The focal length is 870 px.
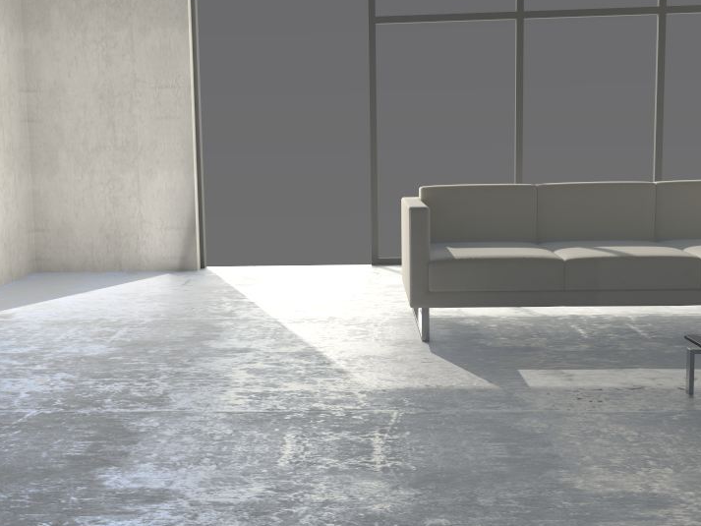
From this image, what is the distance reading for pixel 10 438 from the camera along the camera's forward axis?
8.48ft

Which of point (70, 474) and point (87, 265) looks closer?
point (70, 474)

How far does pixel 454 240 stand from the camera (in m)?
4.38

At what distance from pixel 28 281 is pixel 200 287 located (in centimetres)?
129

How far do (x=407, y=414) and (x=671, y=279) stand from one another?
1.58 meters

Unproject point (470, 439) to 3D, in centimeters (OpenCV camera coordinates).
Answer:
(35, 51, 257)

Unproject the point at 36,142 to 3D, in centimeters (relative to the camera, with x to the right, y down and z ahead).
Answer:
(-225, -87, 612)

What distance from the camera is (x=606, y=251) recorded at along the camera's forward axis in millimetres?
3887

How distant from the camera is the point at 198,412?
9.33ft

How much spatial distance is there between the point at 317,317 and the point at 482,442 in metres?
1.99

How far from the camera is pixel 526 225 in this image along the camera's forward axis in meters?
4.37

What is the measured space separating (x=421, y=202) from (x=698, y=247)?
1242 mm

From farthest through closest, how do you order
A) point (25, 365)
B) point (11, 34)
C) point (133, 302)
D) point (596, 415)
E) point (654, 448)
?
1. point (11, 34)
2. point (133, 302)
3. point (25, 365)
4. point (596, 415)
5. point (654, 448)

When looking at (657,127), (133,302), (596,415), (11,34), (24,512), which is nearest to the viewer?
(24,512)

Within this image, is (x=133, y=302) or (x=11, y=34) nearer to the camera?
(x=133, y=302)

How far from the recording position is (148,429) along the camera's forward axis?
268 centimetres

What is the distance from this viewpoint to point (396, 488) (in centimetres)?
221

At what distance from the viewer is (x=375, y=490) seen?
220 cm

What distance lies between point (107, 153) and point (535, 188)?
3.21 metres

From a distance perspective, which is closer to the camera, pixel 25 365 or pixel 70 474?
pixel 70 474

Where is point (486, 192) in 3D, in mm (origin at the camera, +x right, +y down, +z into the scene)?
(666, -349, 4345)

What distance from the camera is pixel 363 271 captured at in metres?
6.05

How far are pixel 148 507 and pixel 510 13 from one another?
4.93 metres
